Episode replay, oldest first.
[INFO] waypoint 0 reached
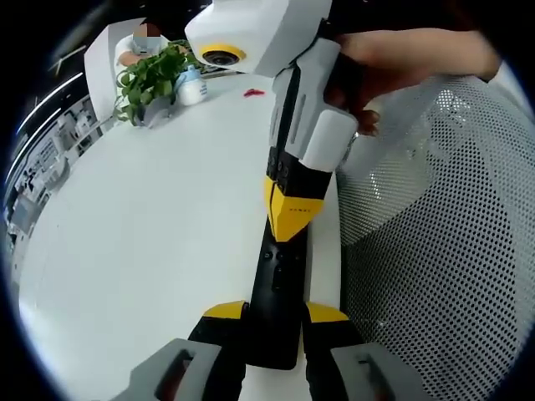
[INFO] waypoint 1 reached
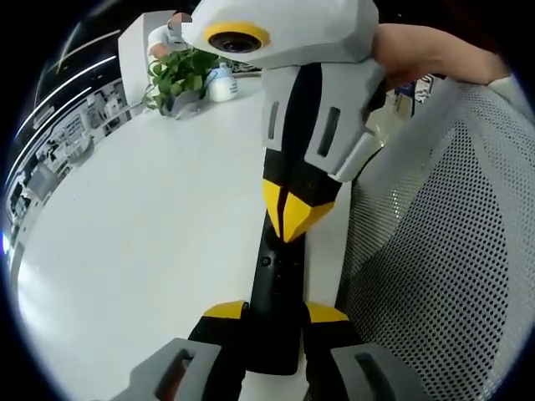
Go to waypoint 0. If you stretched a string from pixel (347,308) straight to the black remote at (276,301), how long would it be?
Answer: about 7.4 centimetres
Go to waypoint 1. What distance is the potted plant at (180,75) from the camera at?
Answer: about 37.2 centimetres
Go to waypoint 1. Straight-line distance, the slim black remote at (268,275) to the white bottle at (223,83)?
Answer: about 57.4 centimetres
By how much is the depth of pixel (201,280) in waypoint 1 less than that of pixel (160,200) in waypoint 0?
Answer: 6.4 centimetres
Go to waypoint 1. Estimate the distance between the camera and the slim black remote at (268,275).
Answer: about 11.6 centimetres
